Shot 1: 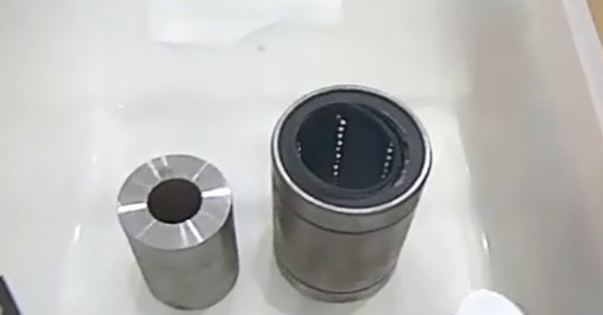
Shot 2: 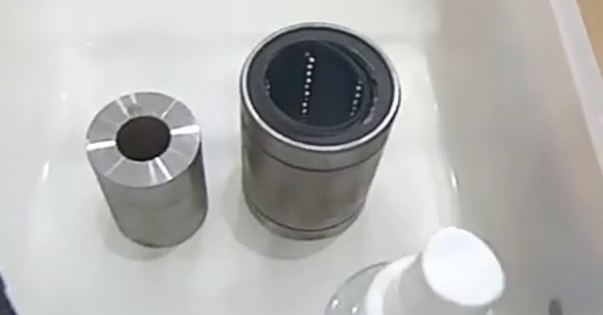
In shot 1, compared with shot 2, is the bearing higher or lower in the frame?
lower
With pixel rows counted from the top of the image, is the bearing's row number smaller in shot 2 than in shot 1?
yes
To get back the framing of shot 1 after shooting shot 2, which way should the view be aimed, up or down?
up
